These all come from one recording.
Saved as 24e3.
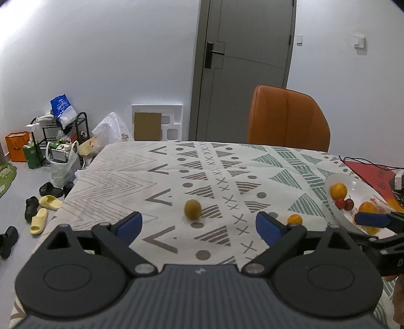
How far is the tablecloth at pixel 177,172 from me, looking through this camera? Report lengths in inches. 14.3 inches.
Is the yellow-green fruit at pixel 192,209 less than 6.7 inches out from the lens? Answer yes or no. No.
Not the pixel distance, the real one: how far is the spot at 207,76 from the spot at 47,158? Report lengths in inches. 61.4 inches.
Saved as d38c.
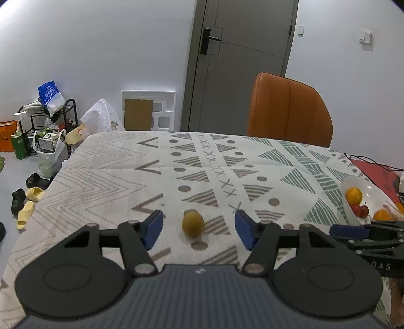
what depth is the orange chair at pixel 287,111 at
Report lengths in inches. 27.6 inches.
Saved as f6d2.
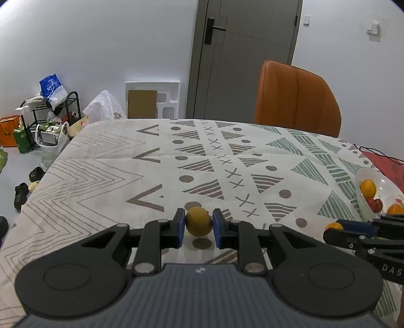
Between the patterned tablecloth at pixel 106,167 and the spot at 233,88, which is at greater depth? The spot at 233,88.
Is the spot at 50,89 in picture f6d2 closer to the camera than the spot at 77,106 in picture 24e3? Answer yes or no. Yes.
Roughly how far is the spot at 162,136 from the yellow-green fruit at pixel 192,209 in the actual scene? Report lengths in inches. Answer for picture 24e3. 58.9 inches.
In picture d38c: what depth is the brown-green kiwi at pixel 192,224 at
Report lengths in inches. 7.6 inches.
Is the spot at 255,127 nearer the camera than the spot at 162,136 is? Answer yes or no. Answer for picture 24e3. Yes.
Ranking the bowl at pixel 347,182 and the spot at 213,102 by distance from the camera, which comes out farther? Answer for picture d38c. The spot at 213,102.
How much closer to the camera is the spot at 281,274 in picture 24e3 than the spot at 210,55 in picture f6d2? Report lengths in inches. 49.0 inches.
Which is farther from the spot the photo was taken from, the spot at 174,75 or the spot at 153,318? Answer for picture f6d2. The spot at 174,75.
